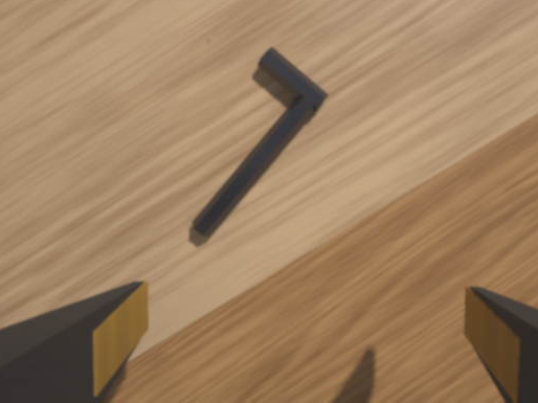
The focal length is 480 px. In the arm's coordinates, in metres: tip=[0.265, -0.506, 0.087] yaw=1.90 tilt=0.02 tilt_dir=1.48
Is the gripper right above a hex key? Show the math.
Hex key: pixel (269, 141)
Going straight down, the gripper lands at: (303, 263)
Offset right in the picture ~ -0.013 m
Offset up in the picture ~ 0.047 m
Picture right, in the arm's axes = (cos(yaw), sin(yaw)) = (cos(1.90), sin(1.90)) = (-0.323, 0.946)
Picture up, in the arm's axes = (-sin(yaw), cos(yaw)) = (-0.946, -0.323)
Move = offset right * picture right + offset up * picture up = -0.013 * (-0.323, 0.946) + 0.047 * (-0.946, -0.323) = (-0.040, -0.027) m
New position = tip + move = (0.265, -0.506) + (-0.040, -0.027) = (0.225, -0.533) m
Distance to move = sqrt((-0.040)**2 + (-0.027)**2) = 0.048 m
Lined up (within 0.02 m)? 0.048 >= 0.02, so no
